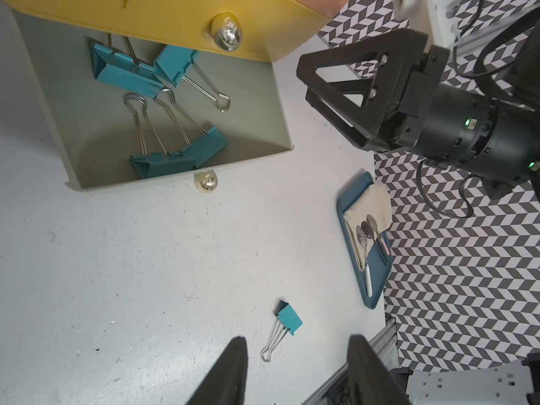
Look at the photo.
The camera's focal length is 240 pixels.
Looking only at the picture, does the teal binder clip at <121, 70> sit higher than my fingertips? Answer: yes
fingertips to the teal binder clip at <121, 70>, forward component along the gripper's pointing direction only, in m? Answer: 0.194
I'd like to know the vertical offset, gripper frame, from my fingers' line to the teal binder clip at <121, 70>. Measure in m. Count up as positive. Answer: 0.092
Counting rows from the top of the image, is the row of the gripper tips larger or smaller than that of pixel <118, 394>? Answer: smaller
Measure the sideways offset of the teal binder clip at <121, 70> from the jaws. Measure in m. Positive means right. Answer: -0.155
